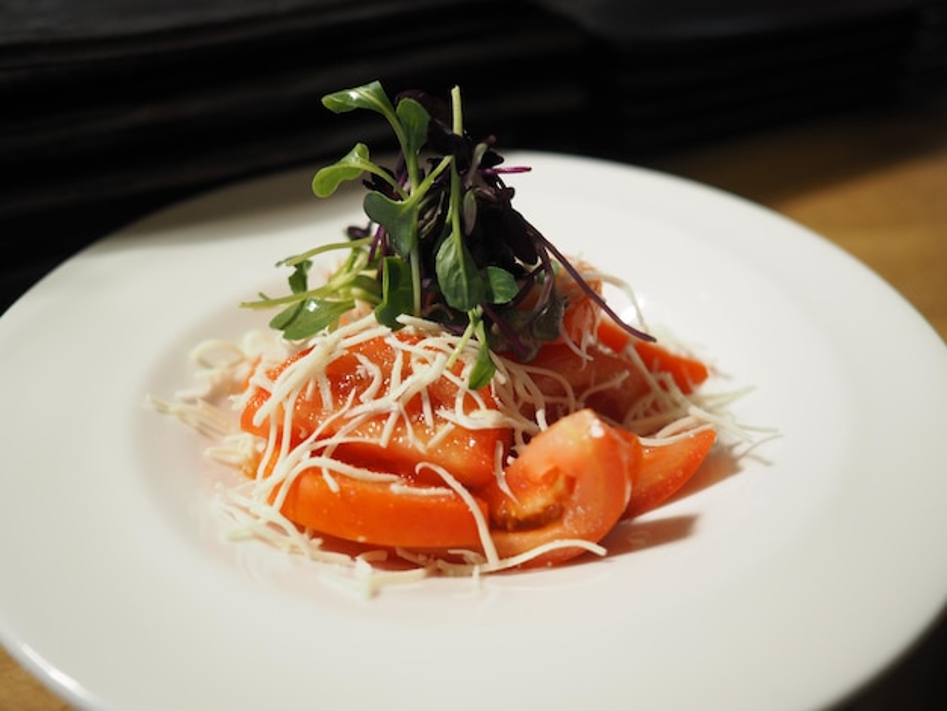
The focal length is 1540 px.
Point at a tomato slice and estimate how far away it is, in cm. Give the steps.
Position in the image: (404, 431)
Edge pixels: (259, 389), (507, 450)
Size in the image = sqrt((507 - 259)**2 + (450 - 389)**2) = 255 px
Real size ~ 5.6 cm
Distance = focal length * real size / size in the image = 1540 * 5.6 / 255 = 33.8 cm
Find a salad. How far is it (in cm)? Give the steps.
Position in the image: (447, 377)
Edge pixels: (201, 345), (705, 454)
Size in the image = sqrt((705 - 201)**2 + (454 - 345)**2) = 516 px
Real size ~ 11.5 cm
Distance = focal length * real size / size in the image = 1540 * 11.5 / 516 = 34.3 cm
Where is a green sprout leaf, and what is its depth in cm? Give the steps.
Position in the image: (459, 274)
Edge pixels: (447, 238), (469, 309)
Size in the image = sqrt((469 - 447)**2 + (309 - 238)**2) = 74 px
Real size ~ 1.6 cm
Distance = focal length * real size / size in the image = 1540 * 1.6 / 74 = 33.3 cm
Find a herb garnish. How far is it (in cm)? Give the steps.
Position in the image: (433, 239)
Edge pixels: (324, 103), (651, 339)
Size in the image = sqrt((651 - 324)**2 + (339 - 103)**2) = 403 px
Real size ~ 9.1 cm
Distance = focal length * real size / size in the image = 1540 * 9.1 / 403 = 34.8 cm
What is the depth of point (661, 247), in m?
0.425
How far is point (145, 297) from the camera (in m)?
0.399
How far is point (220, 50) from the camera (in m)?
0.451
